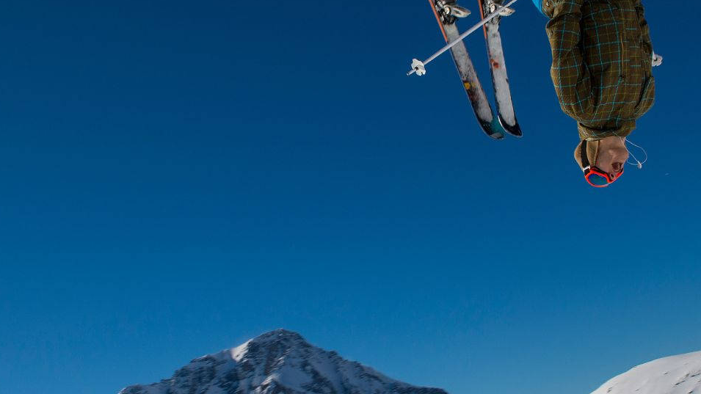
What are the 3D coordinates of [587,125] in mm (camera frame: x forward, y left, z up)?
(7010, -2422, 725)

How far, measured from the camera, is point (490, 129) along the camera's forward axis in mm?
12219

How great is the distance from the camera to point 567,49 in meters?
6.63

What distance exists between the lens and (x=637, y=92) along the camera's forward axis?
6.87 meters

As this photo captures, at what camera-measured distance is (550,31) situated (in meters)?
6.79

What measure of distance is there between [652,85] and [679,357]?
1583 inches

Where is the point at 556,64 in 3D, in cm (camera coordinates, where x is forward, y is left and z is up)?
(673, -202, 128)

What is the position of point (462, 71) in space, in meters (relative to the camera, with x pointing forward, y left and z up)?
(12.04, -1.96, 2.16)

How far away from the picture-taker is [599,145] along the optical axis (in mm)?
7098

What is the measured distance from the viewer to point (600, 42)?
6.74 metres

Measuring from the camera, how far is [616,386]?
137ft

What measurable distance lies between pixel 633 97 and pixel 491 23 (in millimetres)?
4541

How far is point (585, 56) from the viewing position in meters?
6.90

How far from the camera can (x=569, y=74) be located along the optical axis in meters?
6.69
